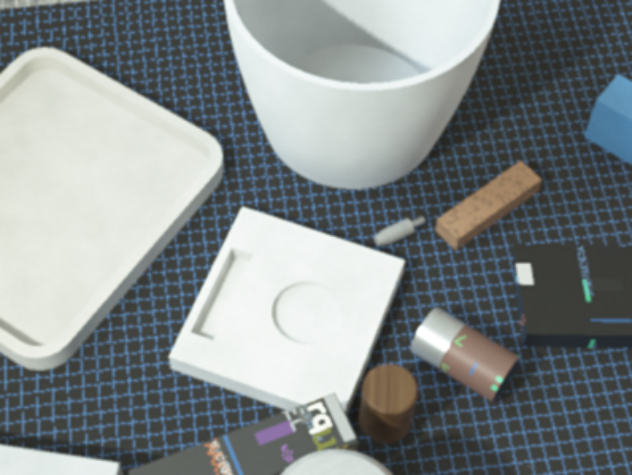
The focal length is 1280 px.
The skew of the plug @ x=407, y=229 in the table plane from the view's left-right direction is 29 degrees.
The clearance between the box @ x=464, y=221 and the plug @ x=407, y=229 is 0.008 m.
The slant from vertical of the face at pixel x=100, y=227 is 90 degrees.
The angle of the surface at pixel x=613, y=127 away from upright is 0 degrees.
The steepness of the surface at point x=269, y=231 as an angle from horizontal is 0 degrees.
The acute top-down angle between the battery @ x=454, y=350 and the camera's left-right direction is 35 degrees.
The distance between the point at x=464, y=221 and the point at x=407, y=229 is 0.039 m.
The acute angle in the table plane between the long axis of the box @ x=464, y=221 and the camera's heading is 49 degrees.
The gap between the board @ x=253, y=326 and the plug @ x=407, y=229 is 0.012 m.
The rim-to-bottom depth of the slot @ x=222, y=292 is 0.012 m.
